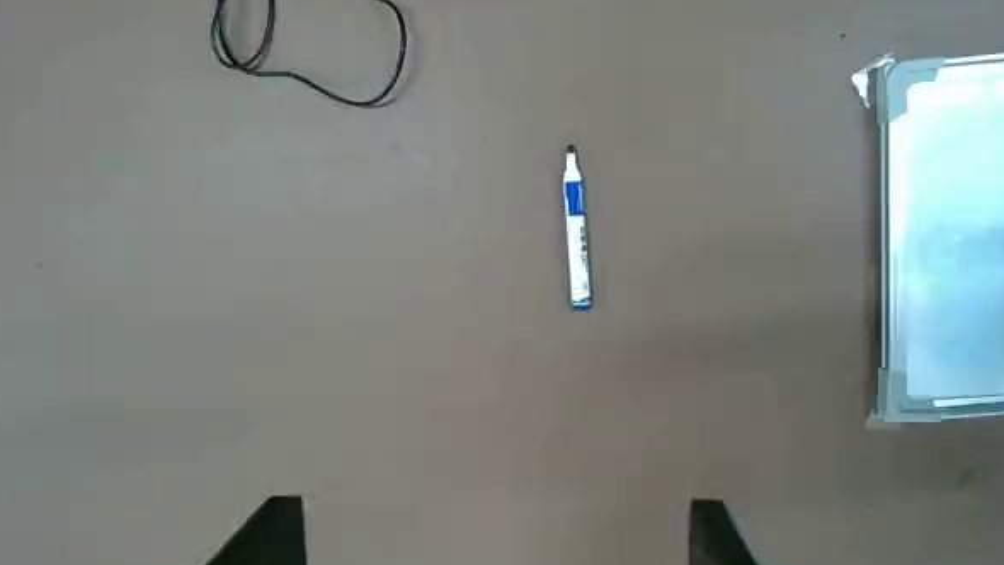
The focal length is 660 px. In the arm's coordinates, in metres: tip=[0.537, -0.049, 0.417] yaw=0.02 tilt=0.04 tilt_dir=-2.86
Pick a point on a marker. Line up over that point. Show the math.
Marker: at (576, 230)
Where the gripper would land: (552, 288)
Offset right in the picture ~ 0.020 m
Offset up in the picture ~ 0.050 m
Picture right, in the arm's axes = (cos(yaw), sin(yaw)) = (cos(0.02), sin(0.02)) = (1.000, 0.020)
Picture up, in the arm's axes = (-sin(yaw), cos(yaw)) = (-0.020, 1.000)
Move = offset right * picture right + offset up * picture up = 0.020 * (1.000, 0.020) + 0.050 * (-0.020, 1.000) = (0.019, 0.050) m
Target = tip + move = (0.537, -0.049) + (0.019, 0.050) = (0.556, 0.001) m
Distance to move = sqrt(0.019**2 + 0.050**2) = 0.053 m
Lined up before the move (within 0.02 m)? 0.053 >= 0.02, so no
